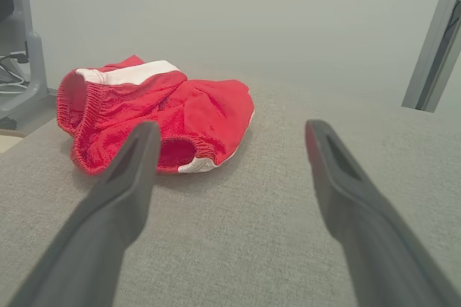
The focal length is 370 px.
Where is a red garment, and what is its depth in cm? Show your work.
Pixel: (117, 95)
Edge pixels: (57, 115), (252, 113)
Size in pixels = sqrt((252 - 57)^2 + (115 - 113)^2) = 195 px
Actual size ≈ 17.5 cm
Depth = focal length * actual size / size in pixels = 370 * 17.5 / 195 = 33.2 cm
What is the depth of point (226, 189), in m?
0.30
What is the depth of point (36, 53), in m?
0.99
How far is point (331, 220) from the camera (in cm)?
8.1
